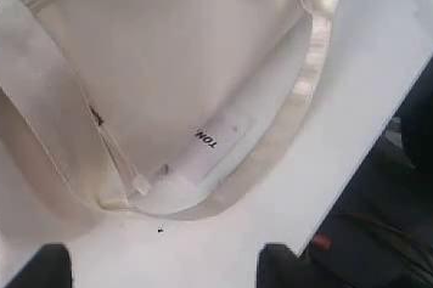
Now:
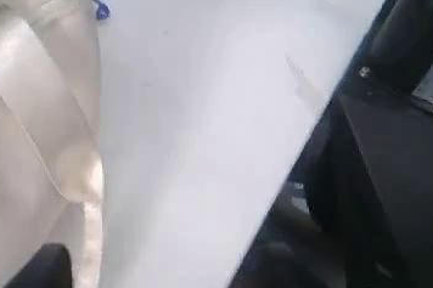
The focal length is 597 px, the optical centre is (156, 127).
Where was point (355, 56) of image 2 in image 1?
out of view
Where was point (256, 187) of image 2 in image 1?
[364, 114]
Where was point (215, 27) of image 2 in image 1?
out of view
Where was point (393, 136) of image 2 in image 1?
out of view
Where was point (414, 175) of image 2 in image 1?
out of view
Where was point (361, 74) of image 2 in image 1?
out of view
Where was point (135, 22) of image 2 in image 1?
out of view
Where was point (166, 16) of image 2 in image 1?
out of view
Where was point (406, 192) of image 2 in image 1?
out of view
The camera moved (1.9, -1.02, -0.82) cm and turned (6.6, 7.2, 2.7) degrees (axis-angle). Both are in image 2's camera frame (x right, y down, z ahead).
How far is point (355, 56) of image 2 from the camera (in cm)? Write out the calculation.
Match in image 1: out of view, so can't triangulate
Depth ≈ 55.0 cm
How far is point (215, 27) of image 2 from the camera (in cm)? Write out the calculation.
Match in image 1: out of view, so can't triangulate
Depth ≈ 55.9 cm
